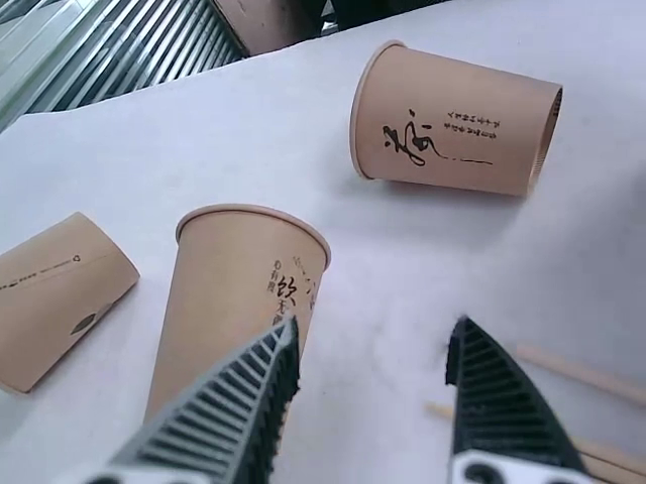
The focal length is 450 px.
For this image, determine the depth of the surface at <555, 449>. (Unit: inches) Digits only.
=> 3.3
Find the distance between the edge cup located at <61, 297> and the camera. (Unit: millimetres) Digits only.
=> 246
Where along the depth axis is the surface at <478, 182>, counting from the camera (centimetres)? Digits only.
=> 22.9
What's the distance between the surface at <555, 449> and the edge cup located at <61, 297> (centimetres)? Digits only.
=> 24.5
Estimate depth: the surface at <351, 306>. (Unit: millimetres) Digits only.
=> 234
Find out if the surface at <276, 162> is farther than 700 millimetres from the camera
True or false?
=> False
